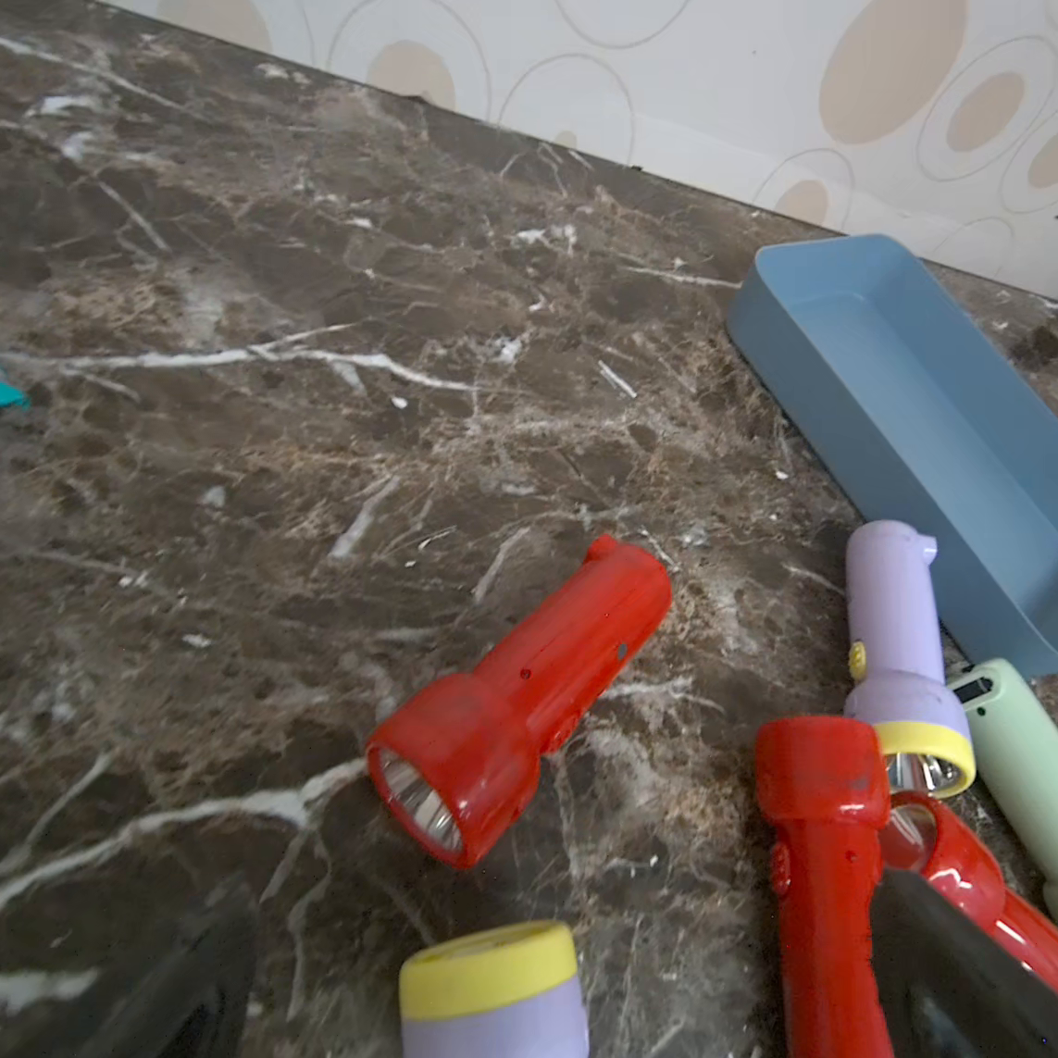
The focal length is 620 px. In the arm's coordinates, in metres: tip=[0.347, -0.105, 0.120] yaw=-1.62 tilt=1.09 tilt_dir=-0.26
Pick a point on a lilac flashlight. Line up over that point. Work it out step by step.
Lilac flashlight: pixel (900, 700)
Spot straight below the gripper: (439, 941)
Error right in the picture ≈ 0.173 m
Error up in the picture ≈ 0.080 m
Picture right, in the arm's axes = (cos(yaw), sin(yaw)) = (cos(-1.62), sin(-1.62)) = (-0.049, -0.999)
Picture up, in the arm's axes = (-sin(yaw), cos(yaw)) = (0.999, -0.049)
Move = error right * picture right + error up * picture up = 0.173 * (-0.049, -0.999) + 0.080 * (0.999, -0.049) = (0.071, -0.177) m
Target = tip + move = (0.347, -0.105) + (0.071, -0.177) = (0.418, -0.282) m
Distance to move = sqrt(0.071^2 + (-0.177)^2) = 0.191 m
Lined up before moving (within 0.02 m)? 0.191 >= 0.02, so no
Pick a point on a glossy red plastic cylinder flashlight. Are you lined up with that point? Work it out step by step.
Glossy red plastic cylinder flashlight: pixel (820, 765)
Spot straight below the gripper: (439, 941)
Error right in the picture ≈ 0.126 m
Error up in the picture ≈ 0.051 m
Picture right, in the arm's axes = (cos(yaw), sin(yaw)) = (cos(-1.62), sin(-1.62)) = (-0.049, -0.999)
Picture up, in the arm's axes = (-sin(yaw), cos(yaw)) = (0.999, -0.049)
Move = error right * picture right + error up * picture up = 0.126 * (-0.049, -0.999) + 0.051 * (0.999, -0.049) = (0.045, -0.128) m
Target = tip + move = (0.347, -0.105) + (0.045, -0.128) = (0.392, -0.233) m
Distance to move = sqrt(0.045^2 + (-0.128)^2) = 0.136 m
Lined up (within 0.02 m)? 0.136 >= 0.02, so no
